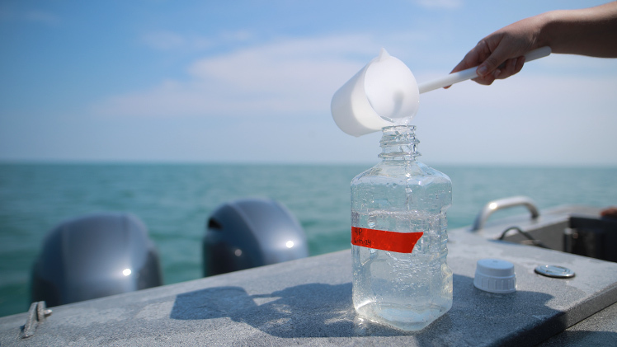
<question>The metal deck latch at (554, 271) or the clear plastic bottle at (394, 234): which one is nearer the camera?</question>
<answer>The clear plastic bottle.</answer>
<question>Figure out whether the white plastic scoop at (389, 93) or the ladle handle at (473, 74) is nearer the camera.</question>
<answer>The white plastic scoop.</answer>
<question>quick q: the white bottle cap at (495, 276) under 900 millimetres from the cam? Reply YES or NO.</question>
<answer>YES.</answer>
